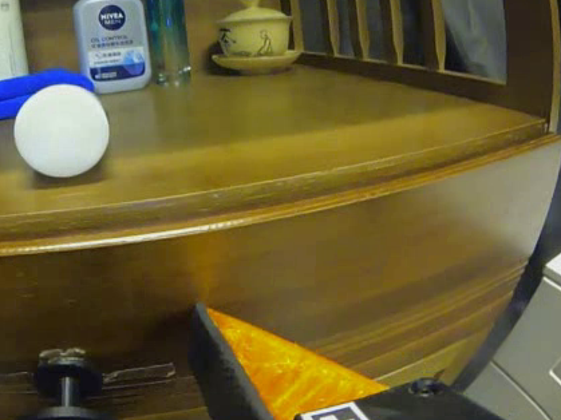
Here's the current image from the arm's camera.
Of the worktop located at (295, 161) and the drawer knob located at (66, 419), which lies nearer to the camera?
the drawer knob
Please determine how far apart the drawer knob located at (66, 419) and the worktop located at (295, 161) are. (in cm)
about 13.0 cm
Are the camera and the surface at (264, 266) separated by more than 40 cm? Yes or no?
no
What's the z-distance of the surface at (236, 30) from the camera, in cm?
about 37.8 cm
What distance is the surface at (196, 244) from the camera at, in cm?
about 13.8 cm
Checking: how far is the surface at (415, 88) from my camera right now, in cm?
about 31.3 cm
